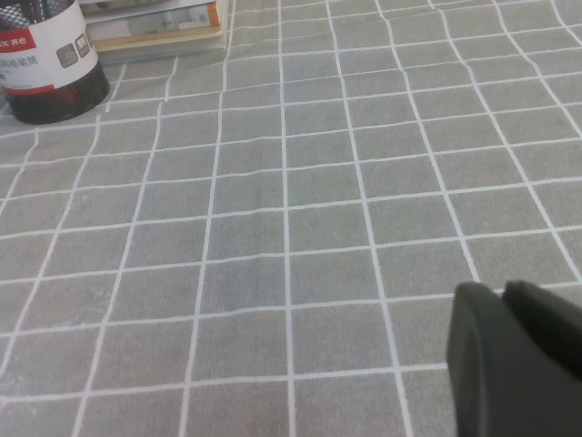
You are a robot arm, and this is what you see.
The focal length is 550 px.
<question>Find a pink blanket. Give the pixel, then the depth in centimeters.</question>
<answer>I can't answer that: there isn't a pink blanket in the photo.</answer>
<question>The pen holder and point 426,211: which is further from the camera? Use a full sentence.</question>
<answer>Between the pen holder and point 426,211, the object deeper in the scene is the pen holder.</answer>
